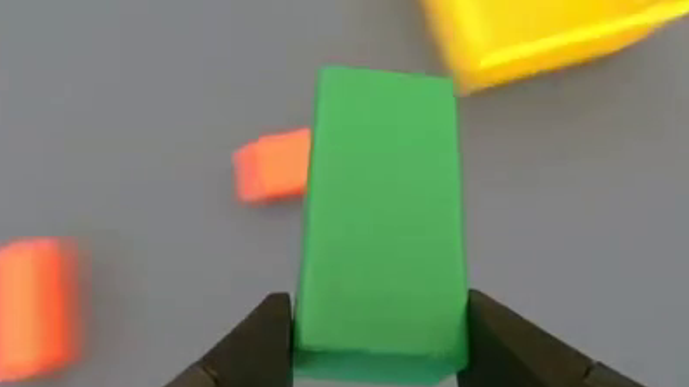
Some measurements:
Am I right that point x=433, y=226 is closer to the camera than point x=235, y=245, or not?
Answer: yep
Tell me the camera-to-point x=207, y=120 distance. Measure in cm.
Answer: ~30.1 cm
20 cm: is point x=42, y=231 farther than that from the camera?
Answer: yep
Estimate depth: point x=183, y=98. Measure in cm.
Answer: ~30.6 cm
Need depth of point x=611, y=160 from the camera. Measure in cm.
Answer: ~28.0 cm
